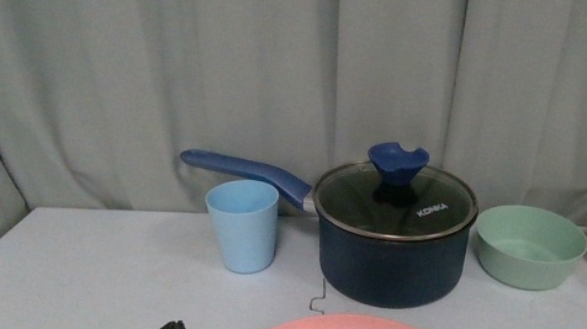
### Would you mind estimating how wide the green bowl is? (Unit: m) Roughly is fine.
0.12 metres

